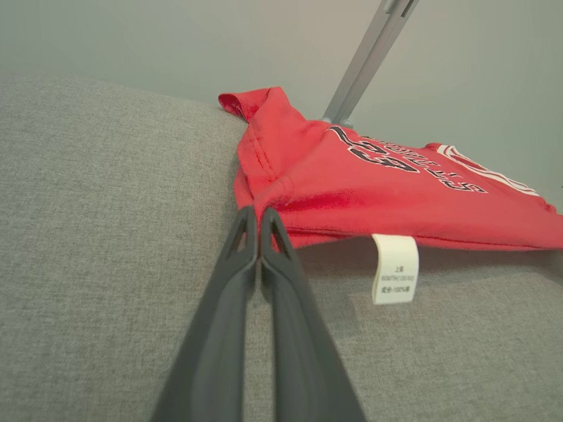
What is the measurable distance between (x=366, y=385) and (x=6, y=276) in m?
0.175

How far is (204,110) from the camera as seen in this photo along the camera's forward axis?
255 millimetres

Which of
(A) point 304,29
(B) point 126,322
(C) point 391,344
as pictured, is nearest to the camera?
(B) point 126,322

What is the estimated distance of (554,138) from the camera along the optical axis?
31.80 inches

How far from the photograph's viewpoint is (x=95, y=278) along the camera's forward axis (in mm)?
127

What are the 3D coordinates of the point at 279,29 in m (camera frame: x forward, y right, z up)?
(0.481, -0.003, 0.314)

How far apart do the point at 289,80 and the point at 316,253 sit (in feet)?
1.513

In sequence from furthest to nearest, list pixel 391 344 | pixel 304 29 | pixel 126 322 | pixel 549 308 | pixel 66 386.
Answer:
pixel 304 29, pixel 549 308, pixel 391 344, pixel 126 322, pixel 66 386

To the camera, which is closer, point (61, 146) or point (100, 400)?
point (100, 400)

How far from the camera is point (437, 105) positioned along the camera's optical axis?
66.9 centimetres

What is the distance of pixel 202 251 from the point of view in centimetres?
15.8

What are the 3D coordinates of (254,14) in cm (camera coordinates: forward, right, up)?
(45.5, -4.3, 32.4)

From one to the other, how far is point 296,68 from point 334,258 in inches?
18.20

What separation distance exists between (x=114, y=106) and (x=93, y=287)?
157 mm

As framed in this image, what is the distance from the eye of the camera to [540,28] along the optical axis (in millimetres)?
580

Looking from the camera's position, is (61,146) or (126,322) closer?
(126,322)

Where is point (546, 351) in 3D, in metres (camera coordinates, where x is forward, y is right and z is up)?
(0.204, 0.177, -0.095)

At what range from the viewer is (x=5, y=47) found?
0.369 metres

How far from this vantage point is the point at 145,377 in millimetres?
111

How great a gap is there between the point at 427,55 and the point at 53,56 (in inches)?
26.63

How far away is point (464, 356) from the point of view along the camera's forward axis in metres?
0.178

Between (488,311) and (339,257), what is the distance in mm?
111

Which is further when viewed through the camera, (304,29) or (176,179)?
(304,29)
